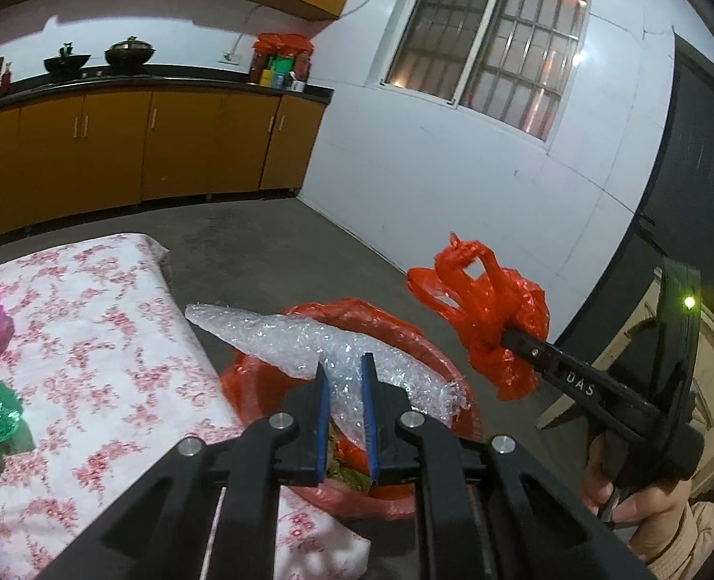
**So which is further, the spot at (141, 197) or the spot at (430, 431)? Format: JSON**
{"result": "spot at (141, 197)"}

**Guess how far the spot at (209, 274) is from the lens. Measure in m. Format: JSON**
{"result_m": 1.135}

**Distance from the spot at (424, 461) to the spot at (334, 321) in m? Format: JSON**
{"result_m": 0.335}

**closest to cam between the spot at (334, 321) and the spot at (424, 461)? Format: JSON**
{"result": "spot at (424, 461)"}

